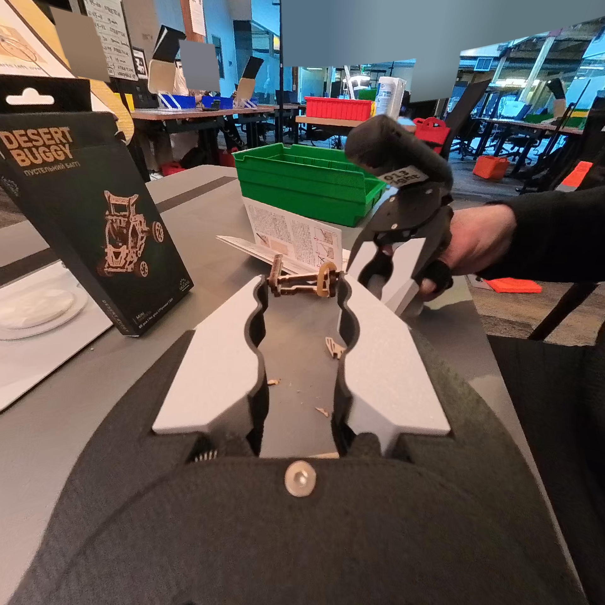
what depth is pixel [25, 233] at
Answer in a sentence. In camera coordinates, pixel [25, 233] has a depth of 42.0 cm.
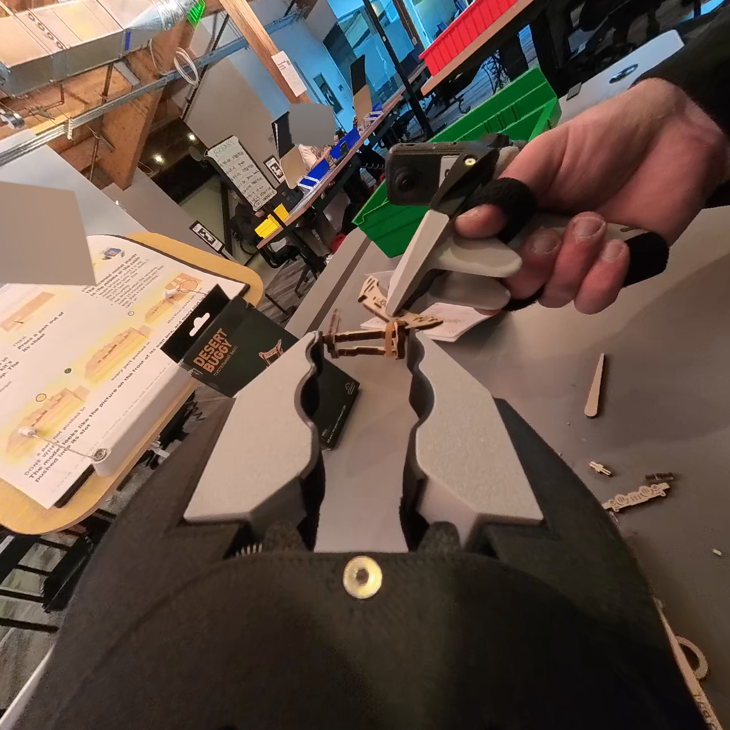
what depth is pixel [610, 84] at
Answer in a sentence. In camera coordinates, pixel [610, 84] has a depth of 48.7 cm.
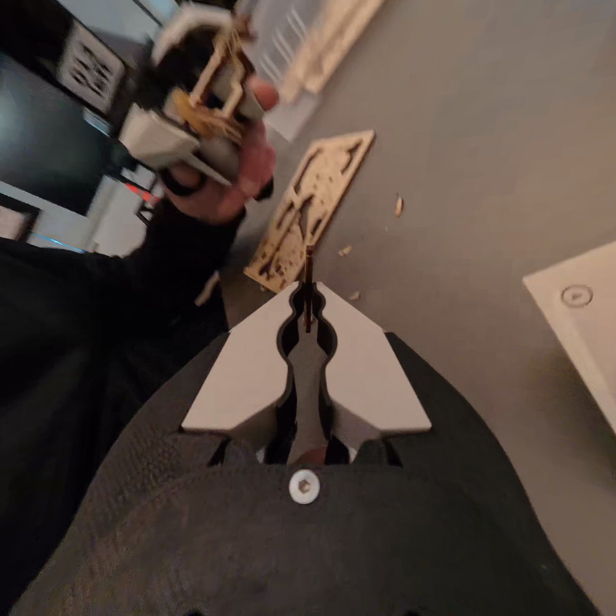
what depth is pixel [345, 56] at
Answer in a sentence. In camera coordinates, pixel [345, 56] has a depth of 31.3 cm.
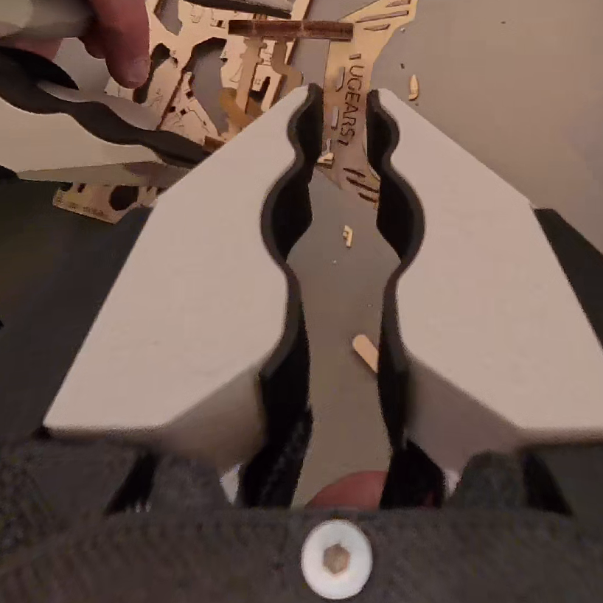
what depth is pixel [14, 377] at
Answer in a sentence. In camera coordinates, pixel [14, 377] has a depth of 7.5 cm.
